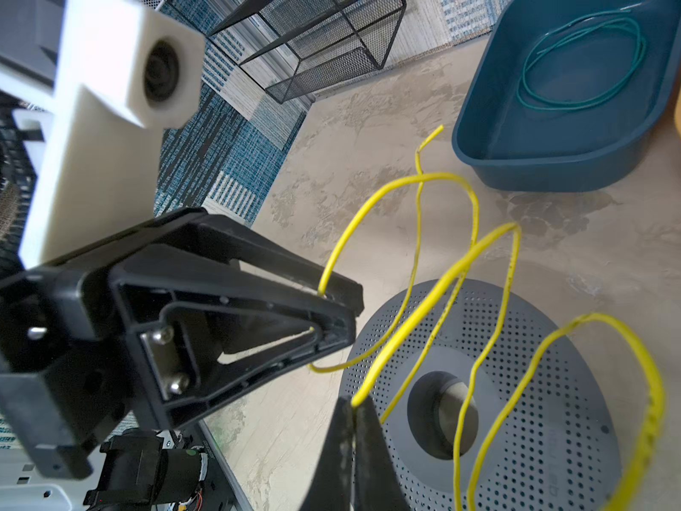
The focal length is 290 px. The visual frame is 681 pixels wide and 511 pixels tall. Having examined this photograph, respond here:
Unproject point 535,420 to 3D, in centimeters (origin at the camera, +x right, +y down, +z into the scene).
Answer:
(12.1, 9.6, 17.3)

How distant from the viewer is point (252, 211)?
0.793 meters

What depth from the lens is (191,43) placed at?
107 mm

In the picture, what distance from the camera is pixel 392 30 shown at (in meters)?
0.463

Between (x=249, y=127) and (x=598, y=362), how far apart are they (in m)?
0.794

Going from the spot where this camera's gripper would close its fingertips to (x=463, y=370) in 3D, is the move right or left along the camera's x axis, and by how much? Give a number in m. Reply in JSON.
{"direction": "right", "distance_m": 0.089}

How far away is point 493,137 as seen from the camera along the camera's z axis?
0.345 metres

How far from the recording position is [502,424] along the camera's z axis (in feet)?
0.603

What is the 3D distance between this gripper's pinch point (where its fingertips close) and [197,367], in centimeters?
6.3

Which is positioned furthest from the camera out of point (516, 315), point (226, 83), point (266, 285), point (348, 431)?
point (226, 83)

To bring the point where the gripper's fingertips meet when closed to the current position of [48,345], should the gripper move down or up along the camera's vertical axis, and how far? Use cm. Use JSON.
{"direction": "up", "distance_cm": 2.4}

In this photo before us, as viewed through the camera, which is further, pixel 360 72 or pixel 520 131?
pixel 360 72

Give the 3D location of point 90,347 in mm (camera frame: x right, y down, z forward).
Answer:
(-81, 28, 98)

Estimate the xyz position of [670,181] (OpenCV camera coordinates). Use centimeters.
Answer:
(27.4, -5.8, 22.4)

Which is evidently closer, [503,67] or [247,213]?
[503,67]

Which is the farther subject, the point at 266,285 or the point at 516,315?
the point at 516,315

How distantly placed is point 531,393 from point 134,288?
220mm

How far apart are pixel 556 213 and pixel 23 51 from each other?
35.5 cm

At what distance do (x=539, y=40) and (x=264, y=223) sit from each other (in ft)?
1.865

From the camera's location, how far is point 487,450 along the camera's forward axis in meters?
0.184

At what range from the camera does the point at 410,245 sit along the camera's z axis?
37.3 cm

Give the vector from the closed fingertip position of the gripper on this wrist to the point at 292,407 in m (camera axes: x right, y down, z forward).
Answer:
(-0.068, 0.144, 0.303)

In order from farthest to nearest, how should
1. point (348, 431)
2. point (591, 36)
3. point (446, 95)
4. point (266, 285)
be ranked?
1. point (446, 95)
2. point (591, 36)
3. point (266, 285)
4. point (348, 431)

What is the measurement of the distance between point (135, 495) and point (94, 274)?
41.9cm

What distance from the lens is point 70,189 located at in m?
0.097

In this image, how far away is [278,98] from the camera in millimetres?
661

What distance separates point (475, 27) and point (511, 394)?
53.7 cm
